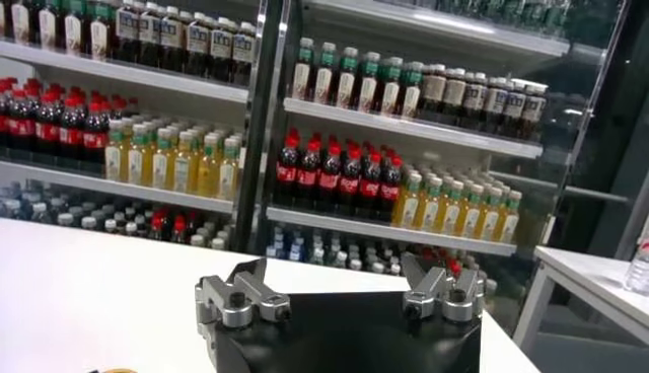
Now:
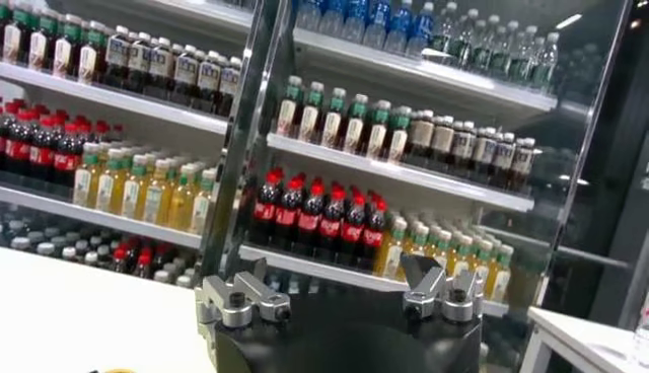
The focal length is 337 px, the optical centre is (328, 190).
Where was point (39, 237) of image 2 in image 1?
[79, 212]
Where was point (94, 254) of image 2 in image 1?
[133, 224]
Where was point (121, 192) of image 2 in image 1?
[150, 165]
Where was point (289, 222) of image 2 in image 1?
[311, 182]
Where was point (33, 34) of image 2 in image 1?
[41, 12]
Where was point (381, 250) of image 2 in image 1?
[398, 203]
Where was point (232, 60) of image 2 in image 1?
[243, 25]
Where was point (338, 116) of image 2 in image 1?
[351, 76]
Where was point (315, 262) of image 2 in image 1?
[337, 217]
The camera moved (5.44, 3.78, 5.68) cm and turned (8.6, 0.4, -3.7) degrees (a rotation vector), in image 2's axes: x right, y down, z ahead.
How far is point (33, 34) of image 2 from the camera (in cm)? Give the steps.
Match in image 1: (41, 12)
Lens distortion: small
With the camera's turn undone = (41, 12) rotated by (-8.6, -0.4, 3.7) degrees = (66, 55)
Disparity in x = 66 − 33 = 33 px
Pixels from centre = 66 − 328 = -262 px
Depth = (focal length × move right − pixels from centre × move ahead) / disparity = (337 × 5.44 − (-262) × 5.68) / 33 = (1833.28 − (-1488.16)) / 33 = 3321.44 / 33 = 100.6 cm
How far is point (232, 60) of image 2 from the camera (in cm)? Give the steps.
Match in image 1: (243, 25)
Lens distortion: small
With the camera's turn undone = (243, 25) rotated by (-8.6, -0.4, 3.7) degrees = (254, 79)
Disparity in x = 254 − 232 = 22 px
Pixels from centre = 254 − 328 = -74 px
Depth = (focal length × move right − pixels from centre × move ahead) / disparity = (337 × 5.44 − (-74) × 5.68) / 22 = (1833.28 − (-420.32)) / 22 = 2253.6 / 22 = 102.4 cm
